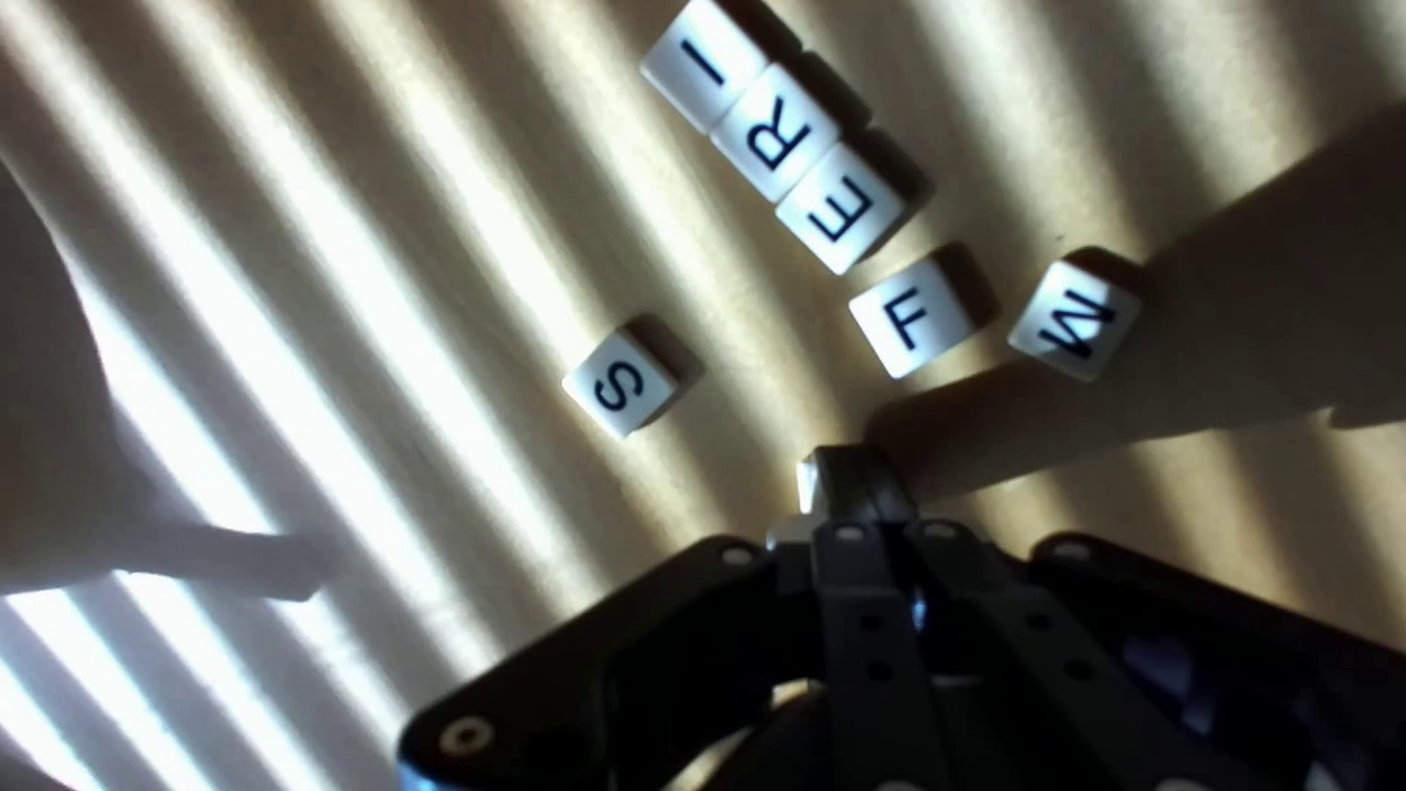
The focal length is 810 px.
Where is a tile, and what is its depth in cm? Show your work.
Pixel: (841, 207)
Endpoints: (805, 245), (876, 173)
Span in the image = √((876 - 805)² + (245 - 173)²) = 101 px
Actual span ≈ 1.9 cm
Distance from the camera = focal length · actual span / span in the image = 810 · 1.9 / 101 = 15.2 cm
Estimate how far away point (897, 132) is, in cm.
15.4
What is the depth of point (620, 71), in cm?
15.8
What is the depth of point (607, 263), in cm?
17.0
